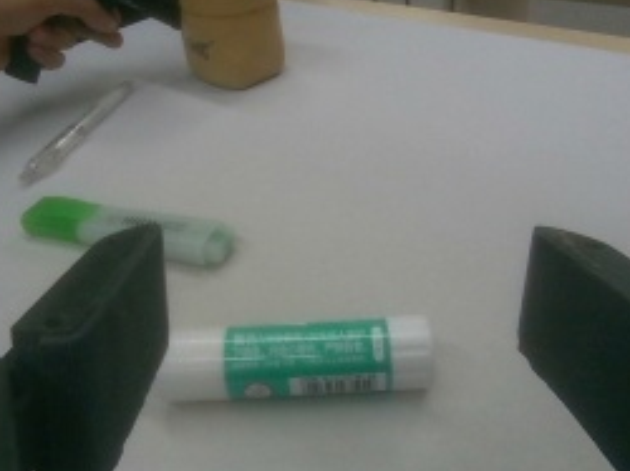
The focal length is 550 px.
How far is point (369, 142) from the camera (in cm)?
34.5
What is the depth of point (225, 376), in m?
0.188
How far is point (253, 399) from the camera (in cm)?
20.4
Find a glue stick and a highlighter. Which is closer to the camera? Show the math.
Glue stick: at (366, 353), depth ~ 18.6 cm
Highlighter: at (61, 217), depth ~ 28.7 cm
Depths: 18.6 < 28.7
Closer to the camera: glue stick
